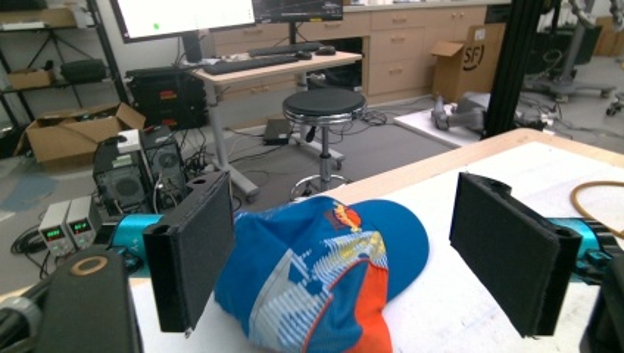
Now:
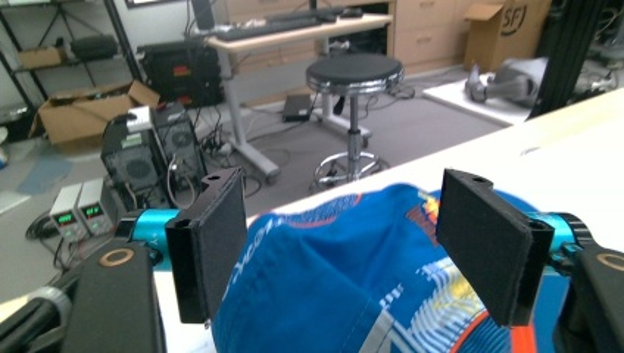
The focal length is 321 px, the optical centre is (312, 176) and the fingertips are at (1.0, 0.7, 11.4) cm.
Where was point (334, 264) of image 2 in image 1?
[273, 233]
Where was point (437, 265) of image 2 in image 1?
[333, 239]
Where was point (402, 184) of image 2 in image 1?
[324, 197]
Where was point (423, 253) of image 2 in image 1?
[327, 234]
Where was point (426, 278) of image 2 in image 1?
[324, 245]
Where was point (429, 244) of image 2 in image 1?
[331, 229]
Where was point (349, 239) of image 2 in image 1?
[282, 222]
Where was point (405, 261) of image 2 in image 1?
[315, 237]
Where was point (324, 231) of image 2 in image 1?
[269, 218]
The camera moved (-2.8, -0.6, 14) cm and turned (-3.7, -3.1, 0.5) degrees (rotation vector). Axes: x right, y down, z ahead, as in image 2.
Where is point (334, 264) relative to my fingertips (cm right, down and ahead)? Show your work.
In image 1: (273, 233)
Lens distortion: small
Without the rotation = (273, 233) rotated by (3.7, 3.1, -0.5) degrees = (291, 212)
Parallax in y = 212 - 264 = -52 px
Pixels from centre = 212 - 176 = 36 px
Depth = (focal length · move down - pixels from centre · move ahead) / parallax = (321 · (-0.6) - 36 · 14) / (-52) = (-192.6 - 504) / (-52) = -696.6 / (-52) = 13.4 cm
Right of the camera = (x - centre x) · depth / focal length = (334 - 312) · 13.4 / 321 = 0.9 cm
Down from the camera = (y - centre y) · depth / focal length = (264 - 176) · 13.4 / 321 = 3.7 cm
From the fingertips = (right, down, depth) - fingertips = (0.9, 3.7, 13.4) - (1.0, 0.7, 11.4) = (-0.1, 3.0, 2.0) cm
If I closed now, would that point be between the fingertips? no
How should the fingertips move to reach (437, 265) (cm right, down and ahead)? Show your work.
In image 1: (333, 239)
Lens distortion: small
Without the rotation = (333, 239) rotated by (3.7, 3.1, -0.5) degrees = (351, 218)
Parallax in x = 351 - 437 = -86 px
Pixels from centre = 351 - 312 = 39 px
Depth = (focal length · move right - pixels from centre · move ahead) / parallax = (321 · (-2.8) - 39 · 14) / (-86) = (-898.8 - 546) / (-86) = -1444.8 / (-86) = 16.8 cm
Right of the camera = (x - centre x) · depth / focal length = (437 - 312) · 16.8 / 321 = 6.5 cm
Down from the camera = (y - centre y) · depth / focal length = (265 - 176) · 16.8 / 321 = 4.7 cm
From the fingertips = (right, down, depth) - fingertips = (6.5, 4.7, 16.8) - (1.0, 0.7, 11.4) = (5.5, 4.0, 5.4) cm
If I closed now, would that point be between the fingertips? no
